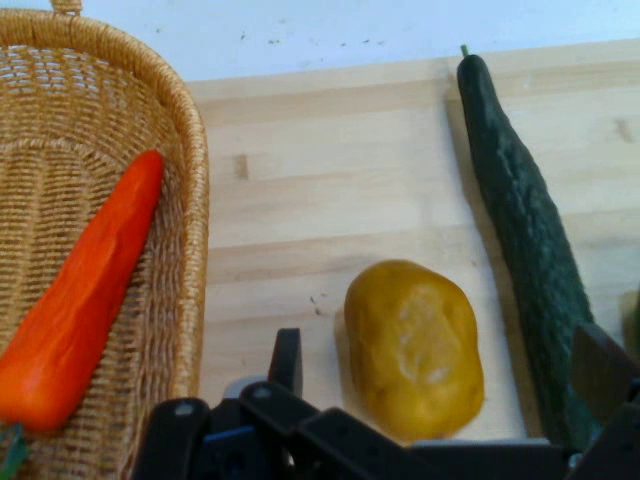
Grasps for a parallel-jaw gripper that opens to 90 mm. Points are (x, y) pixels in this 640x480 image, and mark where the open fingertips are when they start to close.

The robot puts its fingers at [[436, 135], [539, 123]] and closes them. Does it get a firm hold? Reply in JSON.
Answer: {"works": true}

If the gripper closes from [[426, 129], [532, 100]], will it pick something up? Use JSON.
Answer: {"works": true}

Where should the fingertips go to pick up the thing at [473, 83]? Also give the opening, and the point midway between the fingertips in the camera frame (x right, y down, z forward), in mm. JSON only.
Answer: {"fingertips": [[462, 154], [536, 141]], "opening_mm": 47, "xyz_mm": [107, -55, 362]}

